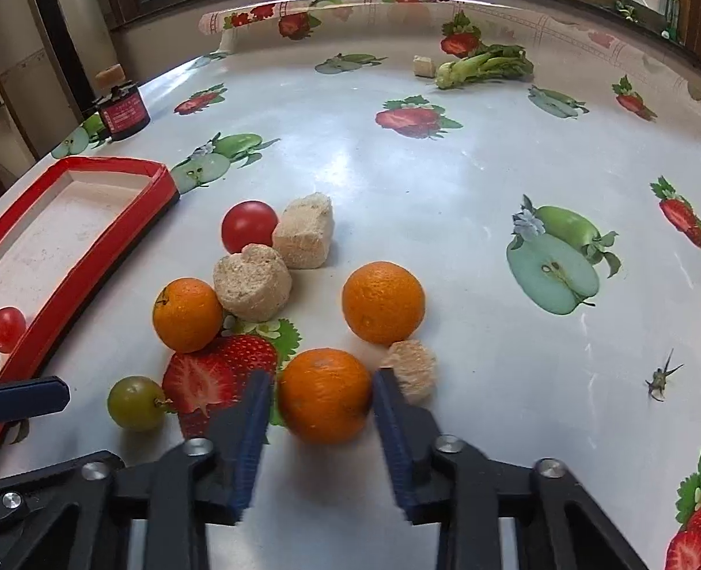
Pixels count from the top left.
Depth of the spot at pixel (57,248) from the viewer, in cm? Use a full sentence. The spot at pixel (57,248) has a depth from the camera of 21.8 cm.
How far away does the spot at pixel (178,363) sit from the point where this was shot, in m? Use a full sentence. From where the picture was taken, the spot at pixel (178,363) is about 0.156 m away.
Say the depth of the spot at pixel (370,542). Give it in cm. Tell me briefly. The depth of the spot at pixel (370,542) is 10.6 cm.
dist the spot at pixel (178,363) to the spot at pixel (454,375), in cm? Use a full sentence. The distance separating the spot at pixel (178,363) and the spot at pixel (454,375) is roughly 13.0 cm.
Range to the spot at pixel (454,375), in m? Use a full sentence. The distance between the lens and the spot at pixel (454,375) is 0.146 m.
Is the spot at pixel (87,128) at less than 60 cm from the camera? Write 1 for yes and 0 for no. 1
